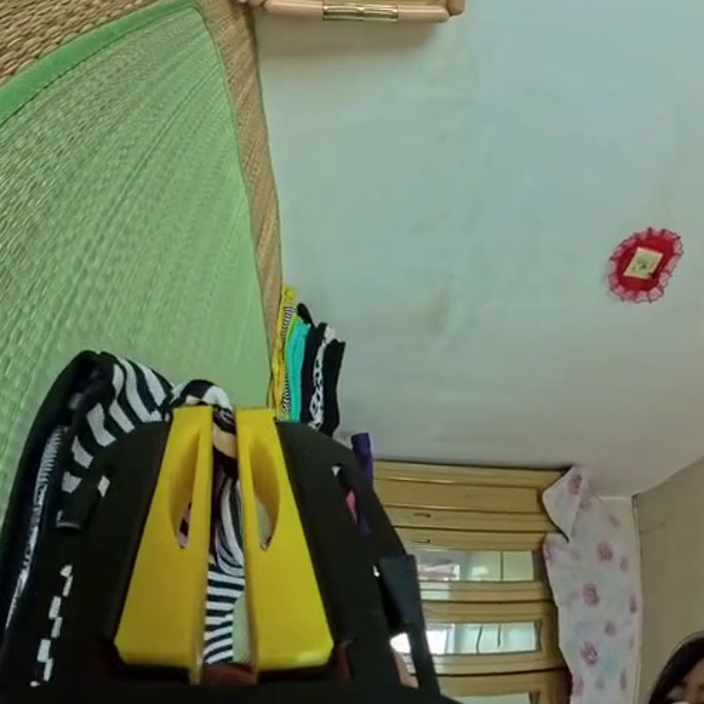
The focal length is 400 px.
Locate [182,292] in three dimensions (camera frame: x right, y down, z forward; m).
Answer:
(-0.181, -0.071, 0.413)

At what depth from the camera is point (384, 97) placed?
90.2 centimetres

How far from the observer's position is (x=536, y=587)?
2259 millimetres

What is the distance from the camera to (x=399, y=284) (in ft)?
4.66

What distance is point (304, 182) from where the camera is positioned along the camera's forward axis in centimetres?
107.9

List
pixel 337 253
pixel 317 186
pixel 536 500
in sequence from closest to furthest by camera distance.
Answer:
pixel 317 186, pixel 337 253, pixel 536 500

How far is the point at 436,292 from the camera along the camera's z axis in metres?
1.45

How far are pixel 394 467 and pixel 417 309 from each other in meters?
1.42

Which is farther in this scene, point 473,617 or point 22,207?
point 473,617

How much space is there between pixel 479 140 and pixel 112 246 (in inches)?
40.30

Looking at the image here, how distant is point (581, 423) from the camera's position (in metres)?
2.26

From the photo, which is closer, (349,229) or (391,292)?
(349,229)

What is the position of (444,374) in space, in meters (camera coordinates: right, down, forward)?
(0.432, 0.095, 1.881)

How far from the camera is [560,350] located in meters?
1.72

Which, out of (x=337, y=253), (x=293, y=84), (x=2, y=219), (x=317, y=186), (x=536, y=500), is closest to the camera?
(x=2, y=219)

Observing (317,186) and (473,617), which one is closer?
(317,186)

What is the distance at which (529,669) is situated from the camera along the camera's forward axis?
194.1cm

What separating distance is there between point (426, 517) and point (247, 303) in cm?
209.4

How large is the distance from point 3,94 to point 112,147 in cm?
11.7

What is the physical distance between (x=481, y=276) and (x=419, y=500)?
1.61 meters

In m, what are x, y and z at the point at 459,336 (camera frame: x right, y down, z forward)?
(0.436, -0.071, 1.654)

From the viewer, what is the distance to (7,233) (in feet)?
0.46

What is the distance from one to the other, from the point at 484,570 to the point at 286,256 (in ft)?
7.26
